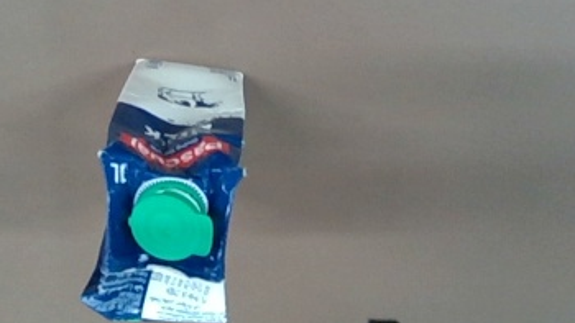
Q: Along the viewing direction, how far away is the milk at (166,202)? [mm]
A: 259 millimetres
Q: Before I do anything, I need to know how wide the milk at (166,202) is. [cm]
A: 5.4 centimetres
